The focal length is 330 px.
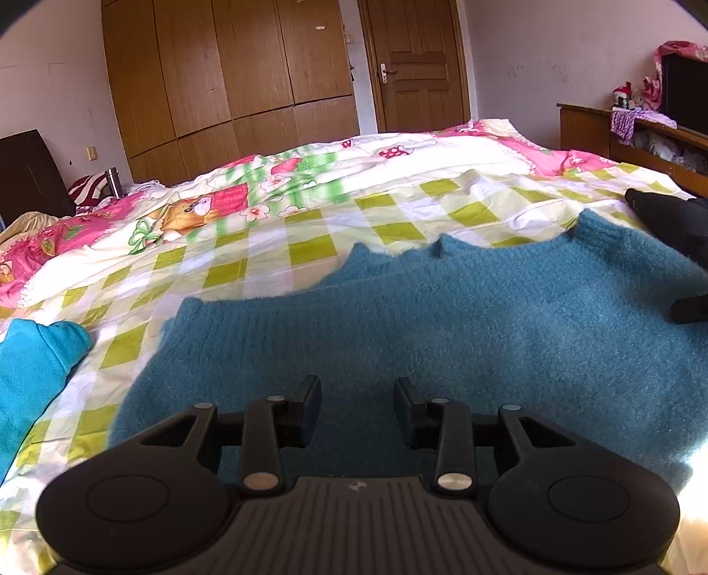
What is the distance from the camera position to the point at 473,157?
0.57 m

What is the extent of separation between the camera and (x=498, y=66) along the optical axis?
6.465 feet

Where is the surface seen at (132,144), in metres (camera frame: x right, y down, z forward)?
(-1.550, -1.127, 1.683)

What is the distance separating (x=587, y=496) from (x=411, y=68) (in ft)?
9.92

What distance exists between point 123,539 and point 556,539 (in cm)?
7.5

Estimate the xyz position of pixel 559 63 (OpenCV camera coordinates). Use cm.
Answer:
(128.7, -156.4, 137.0)

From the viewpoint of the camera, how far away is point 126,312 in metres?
0.34

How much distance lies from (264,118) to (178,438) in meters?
2.23

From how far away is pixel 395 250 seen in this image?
0.36 metres

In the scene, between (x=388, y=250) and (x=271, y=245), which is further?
(x=271, y=245)

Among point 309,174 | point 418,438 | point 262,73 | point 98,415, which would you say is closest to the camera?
point 418,438

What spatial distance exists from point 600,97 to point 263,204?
1973mm

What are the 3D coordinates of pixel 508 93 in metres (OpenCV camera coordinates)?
(1.192, -1.688, 2.009)

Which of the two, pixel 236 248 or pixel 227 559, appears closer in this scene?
pixel 227 559

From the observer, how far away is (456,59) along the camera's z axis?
2221 mm

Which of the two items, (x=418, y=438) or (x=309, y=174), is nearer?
(x=418, y=438)

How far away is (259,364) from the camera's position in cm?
18.2

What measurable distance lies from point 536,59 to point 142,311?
2.58m

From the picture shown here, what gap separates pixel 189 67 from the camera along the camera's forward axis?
4.925 feet

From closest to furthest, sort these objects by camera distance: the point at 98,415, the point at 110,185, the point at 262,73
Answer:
the point at 98,415
the point at 110,185
the point at 262,73

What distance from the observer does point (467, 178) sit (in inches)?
19.12

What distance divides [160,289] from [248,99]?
194.7cm

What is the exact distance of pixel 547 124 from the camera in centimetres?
174.8
